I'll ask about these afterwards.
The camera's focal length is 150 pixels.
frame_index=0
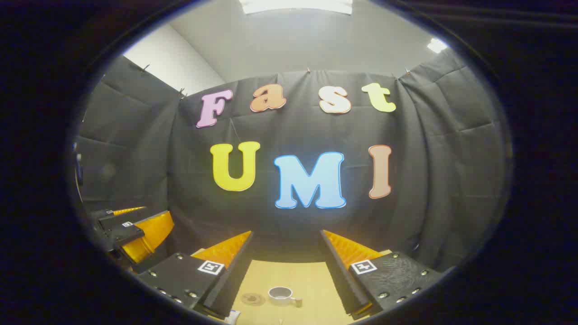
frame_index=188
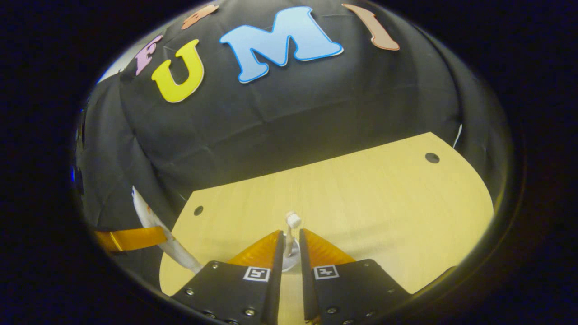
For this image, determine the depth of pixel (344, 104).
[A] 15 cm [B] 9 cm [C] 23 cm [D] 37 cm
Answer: [D] 37 cm
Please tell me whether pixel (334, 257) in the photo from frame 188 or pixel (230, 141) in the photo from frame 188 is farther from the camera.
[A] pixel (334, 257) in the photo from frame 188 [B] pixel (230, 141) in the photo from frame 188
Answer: [B] pixel (230, 141) in the photo from frame 188
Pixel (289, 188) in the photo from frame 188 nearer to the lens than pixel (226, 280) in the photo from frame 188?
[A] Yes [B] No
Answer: [B] No
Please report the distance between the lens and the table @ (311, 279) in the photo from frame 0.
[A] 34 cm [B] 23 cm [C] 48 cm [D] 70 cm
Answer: [C] 48 cm
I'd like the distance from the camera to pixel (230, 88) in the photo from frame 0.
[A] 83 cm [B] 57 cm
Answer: [A] 83 cm
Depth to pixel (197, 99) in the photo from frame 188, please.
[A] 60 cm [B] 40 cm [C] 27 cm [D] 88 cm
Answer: [B] 40 cm
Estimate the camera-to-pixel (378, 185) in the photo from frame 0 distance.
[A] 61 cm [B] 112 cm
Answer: [A] 61 cm
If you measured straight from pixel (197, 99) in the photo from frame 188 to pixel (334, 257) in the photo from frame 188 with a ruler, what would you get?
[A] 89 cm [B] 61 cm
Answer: [B] 61 cm
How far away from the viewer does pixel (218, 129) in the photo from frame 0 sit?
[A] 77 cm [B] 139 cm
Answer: [A] 77 cm
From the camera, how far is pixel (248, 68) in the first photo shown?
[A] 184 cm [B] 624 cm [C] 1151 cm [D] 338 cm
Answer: [A] 184 cm
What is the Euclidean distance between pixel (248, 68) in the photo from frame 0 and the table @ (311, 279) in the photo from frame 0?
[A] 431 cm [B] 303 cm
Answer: [B] 303 cm
